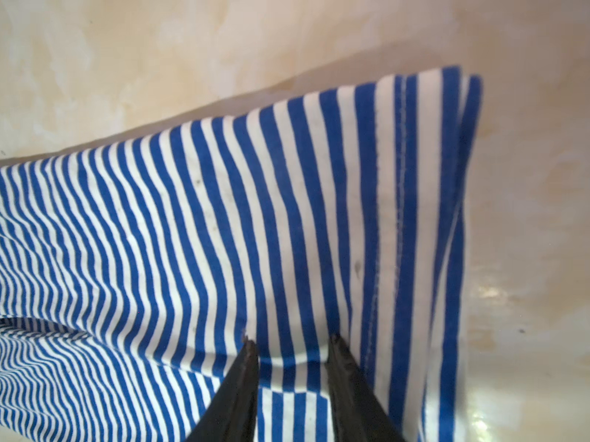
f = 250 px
**Question:** If the end effector travels 0.033 meters straight along where it's pointed, does it stop short of the striped cloth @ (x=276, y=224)?
A. Yes
B. No
**Answer:** B.

**Question:** the move, not forward, that aims the claw at the striped cloth?
A. left by 0.008 meters, up by 0.044 meters
B. left by 0.008 meters, down by 0.044 meters
**Answer:** A.

